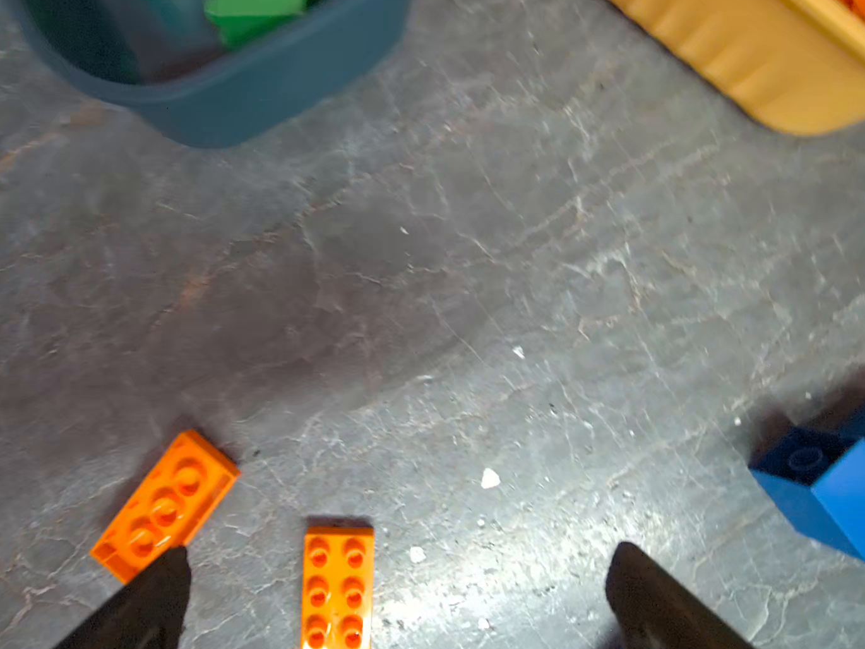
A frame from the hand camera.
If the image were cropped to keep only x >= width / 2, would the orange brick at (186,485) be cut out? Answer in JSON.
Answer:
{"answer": "yes"}
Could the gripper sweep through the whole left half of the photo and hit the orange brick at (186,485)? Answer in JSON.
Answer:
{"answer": "yes"}
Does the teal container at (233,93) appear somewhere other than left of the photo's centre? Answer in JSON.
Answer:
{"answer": "no"}
